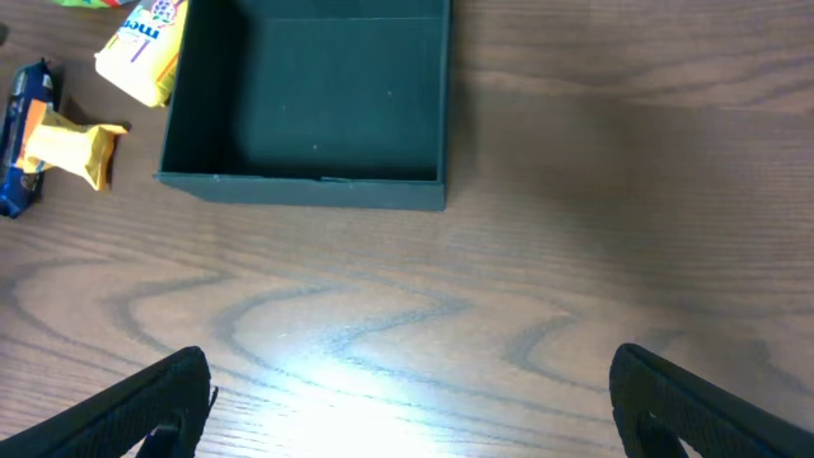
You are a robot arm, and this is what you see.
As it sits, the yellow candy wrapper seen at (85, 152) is 3.8 centimetres tall.
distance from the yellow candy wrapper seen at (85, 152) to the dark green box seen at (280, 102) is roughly 16.9 centimetres
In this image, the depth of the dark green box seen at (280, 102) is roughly 36.9 centimetres.
